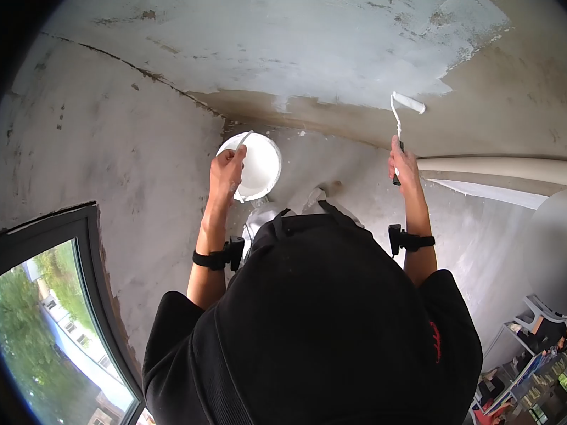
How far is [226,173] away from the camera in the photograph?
1.273 feet

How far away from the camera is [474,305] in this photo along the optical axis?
5.076 ft

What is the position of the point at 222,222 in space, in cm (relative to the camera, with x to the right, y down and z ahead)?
(-11.3, 1.8, 39.6)

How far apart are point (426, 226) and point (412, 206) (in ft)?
0.183

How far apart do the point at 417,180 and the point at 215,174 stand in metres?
0.419

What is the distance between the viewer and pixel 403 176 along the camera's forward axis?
0.416m

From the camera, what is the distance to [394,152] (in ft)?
1.433

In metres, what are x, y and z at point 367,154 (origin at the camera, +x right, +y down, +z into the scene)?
(0.565, -0.403, 1.382)

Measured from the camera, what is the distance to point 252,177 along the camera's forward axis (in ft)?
2.267

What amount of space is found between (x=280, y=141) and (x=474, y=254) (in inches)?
78.51

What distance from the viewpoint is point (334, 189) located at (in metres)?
1.448

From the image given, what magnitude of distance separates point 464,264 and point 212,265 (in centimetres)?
211.4

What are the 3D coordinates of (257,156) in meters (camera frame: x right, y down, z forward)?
(-0.084, -0.176, 0.673)

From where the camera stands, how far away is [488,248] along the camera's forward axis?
1387 millimetres

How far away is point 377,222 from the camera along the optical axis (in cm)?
148.1

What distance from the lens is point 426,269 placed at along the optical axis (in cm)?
38.6

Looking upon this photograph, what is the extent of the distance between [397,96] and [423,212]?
352 mm
